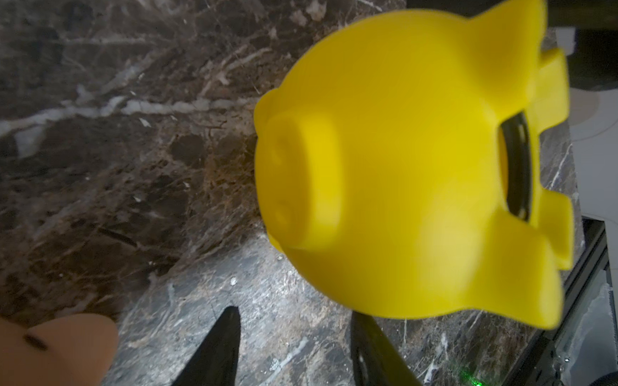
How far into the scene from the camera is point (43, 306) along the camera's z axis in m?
0.094

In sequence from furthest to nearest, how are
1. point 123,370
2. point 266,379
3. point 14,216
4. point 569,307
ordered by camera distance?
point 569,307
point 266,379
point 123,370
point 14,216

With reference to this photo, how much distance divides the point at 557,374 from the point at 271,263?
0.414 metres

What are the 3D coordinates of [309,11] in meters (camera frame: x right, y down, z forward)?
(0.000, -0.103, 0.141)

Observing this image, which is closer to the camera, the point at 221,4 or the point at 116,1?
the point at 116,1

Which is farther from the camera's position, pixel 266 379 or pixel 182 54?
pixel 266 379

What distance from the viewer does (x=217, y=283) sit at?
128 millimetres

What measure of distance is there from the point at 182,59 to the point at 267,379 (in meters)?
0.175

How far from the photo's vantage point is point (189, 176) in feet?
0.384

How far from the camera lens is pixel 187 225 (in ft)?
0.388

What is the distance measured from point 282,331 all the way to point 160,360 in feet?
0.216

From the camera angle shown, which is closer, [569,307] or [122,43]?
[122,43]

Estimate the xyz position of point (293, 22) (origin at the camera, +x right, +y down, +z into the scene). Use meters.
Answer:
(-0.009, -0.094, 0.137)

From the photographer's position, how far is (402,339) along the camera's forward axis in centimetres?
20.2

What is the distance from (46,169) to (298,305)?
141mm

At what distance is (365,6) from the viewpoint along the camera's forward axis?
0.527ft

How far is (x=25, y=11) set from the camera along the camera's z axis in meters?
0.084

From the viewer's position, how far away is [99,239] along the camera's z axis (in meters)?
0.102

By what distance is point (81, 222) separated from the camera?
9.8 centimetres

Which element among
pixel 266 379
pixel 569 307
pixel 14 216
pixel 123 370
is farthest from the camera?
pixel 569 307

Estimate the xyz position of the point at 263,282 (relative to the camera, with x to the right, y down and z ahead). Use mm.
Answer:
(-27, 49, 141)

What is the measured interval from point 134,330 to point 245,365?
6.3cm

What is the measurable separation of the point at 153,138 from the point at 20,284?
0.076m
